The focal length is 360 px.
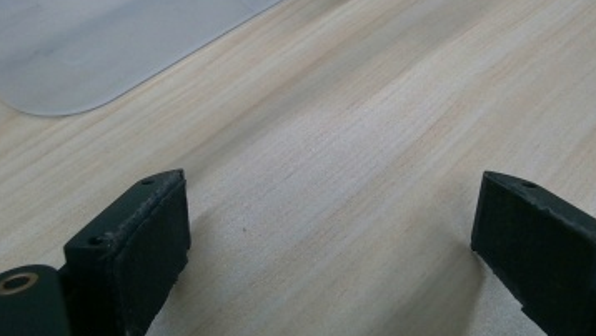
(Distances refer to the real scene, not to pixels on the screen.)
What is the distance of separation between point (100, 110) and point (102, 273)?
0.085 m

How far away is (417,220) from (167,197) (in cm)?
7.2

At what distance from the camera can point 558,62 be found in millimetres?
140

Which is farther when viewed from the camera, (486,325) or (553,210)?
(486,325)

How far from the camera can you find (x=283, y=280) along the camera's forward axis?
10.0cm

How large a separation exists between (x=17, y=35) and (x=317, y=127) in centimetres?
12.4

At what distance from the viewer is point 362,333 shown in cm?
9.4

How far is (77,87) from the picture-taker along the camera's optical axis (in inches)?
5.08

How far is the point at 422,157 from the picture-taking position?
0.119 meters

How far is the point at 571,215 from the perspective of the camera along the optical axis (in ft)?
0.219

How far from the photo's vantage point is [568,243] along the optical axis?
2.54 inches

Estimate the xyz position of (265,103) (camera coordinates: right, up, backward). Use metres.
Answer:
(-0.011, 0.023, -0.128)

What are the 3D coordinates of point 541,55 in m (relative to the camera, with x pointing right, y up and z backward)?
(0.096, 0.044, -0.141)

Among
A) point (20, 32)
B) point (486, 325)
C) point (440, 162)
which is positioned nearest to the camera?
point (486, 325)

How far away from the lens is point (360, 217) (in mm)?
109

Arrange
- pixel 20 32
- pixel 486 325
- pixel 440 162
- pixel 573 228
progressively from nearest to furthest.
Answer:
pixel 573 228 → pixel 486 325 → pixel 440 162 → pixel 20 32

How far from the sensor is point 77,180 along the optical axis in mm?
113

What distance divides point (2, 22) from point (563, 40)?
22.7 cm

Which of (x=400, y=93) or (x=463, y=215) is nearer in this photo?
(x=463, y=215)

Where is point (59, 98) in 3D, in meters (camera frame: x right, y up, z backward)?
(-0.084, 0.024, -0.126)

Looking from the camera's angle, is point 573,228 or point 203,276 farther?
point 203,276

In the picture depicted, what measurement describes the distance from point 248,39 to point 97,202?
0.081 metres
